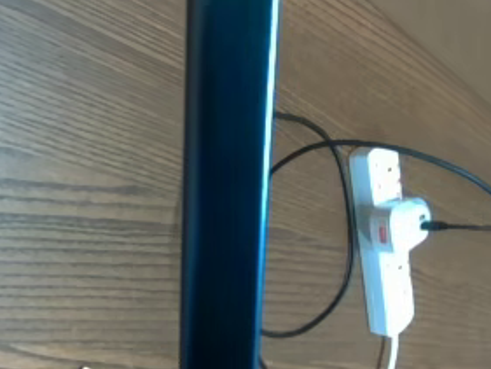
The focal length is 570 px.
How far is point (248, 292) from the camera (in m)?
0.068
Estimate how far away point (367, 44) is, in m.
0.594
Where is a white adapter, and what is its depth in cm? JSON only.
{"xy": [392, 215], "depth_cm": 55.0}
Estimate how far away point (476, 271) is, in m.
0.804
